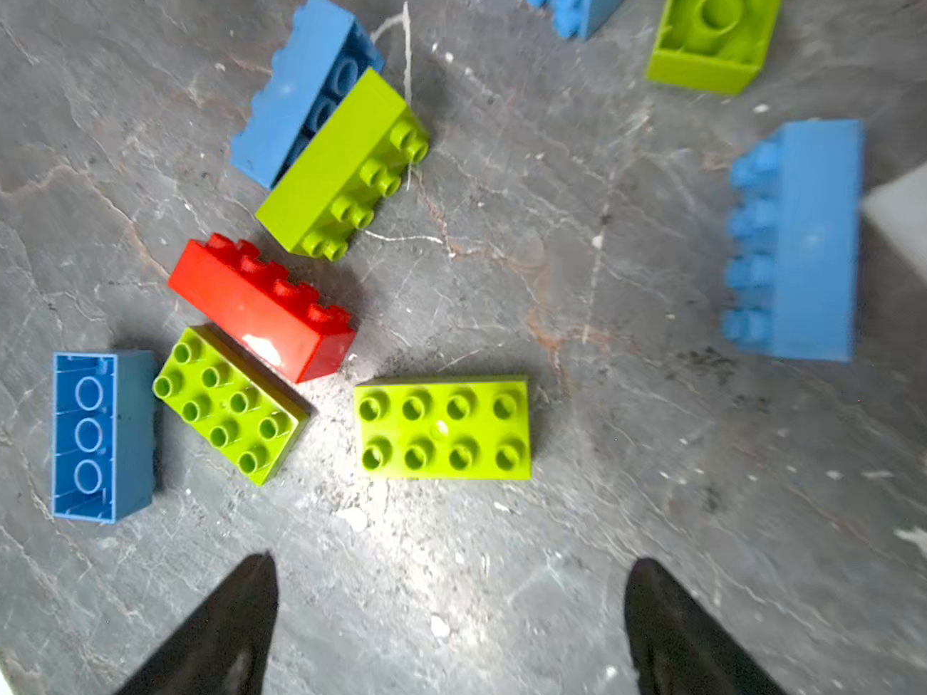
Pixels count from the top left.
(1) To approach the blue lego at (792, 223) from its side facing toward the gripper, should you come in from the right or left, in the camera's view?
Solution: left
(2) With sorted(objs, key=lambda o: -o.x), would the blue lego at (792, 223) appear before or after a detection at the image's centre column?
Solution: before
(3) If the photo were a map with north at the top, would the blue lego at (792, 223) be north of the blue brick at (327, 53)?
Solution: no
